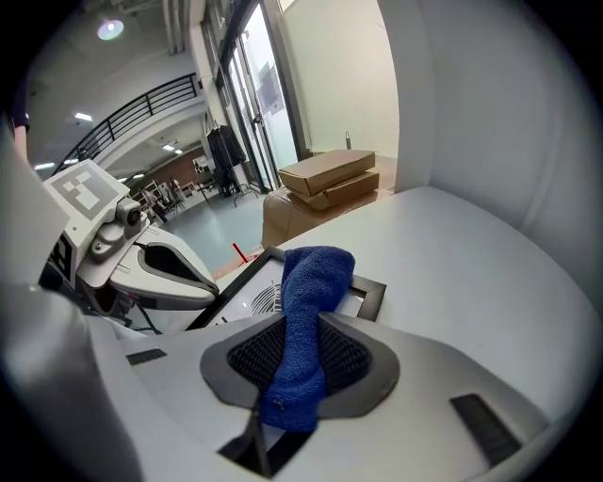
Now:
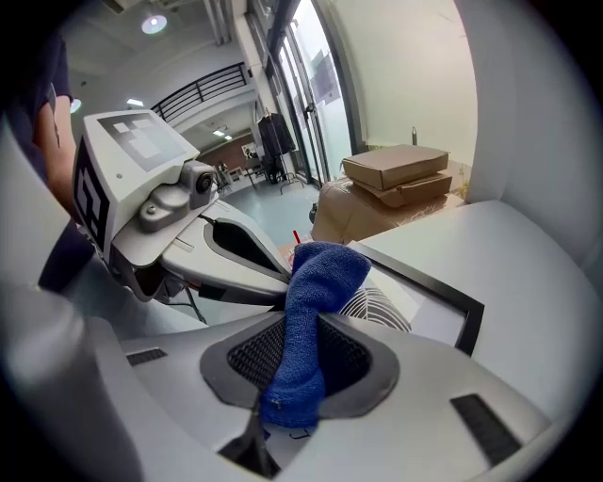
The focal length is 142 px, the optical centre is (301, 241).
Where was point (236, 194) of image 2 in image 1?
[189, 211]
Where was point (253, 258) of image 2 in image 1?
[179, 273]
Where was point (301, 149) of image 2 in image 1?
[252, 159]
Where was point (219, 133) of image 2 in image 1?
[168, 147]
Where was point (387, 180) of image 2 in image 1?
[313, 186]
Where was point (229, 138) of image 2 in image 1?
[179, 153]
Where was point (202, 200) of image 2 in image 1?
[134, 230]
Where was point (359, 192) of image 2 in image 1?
[294, 199]
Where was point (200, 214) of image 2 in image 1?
[134, 241]
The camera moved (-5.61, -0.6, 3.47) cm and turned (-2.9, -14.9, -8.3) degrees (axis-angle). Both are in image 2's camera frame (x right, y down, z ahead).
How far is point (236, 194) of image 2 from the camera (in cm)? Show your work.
Same point in image 1: (189, 211)
Lens distortion: too large to triangulate
Estimated depth ≈ 388.9 cm
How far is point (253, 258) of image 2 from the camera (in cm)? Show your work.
Same point in image 1: (179, 273)
Lens distortion: too large to triangulate
Estimated depth ≈ 12.8 cm
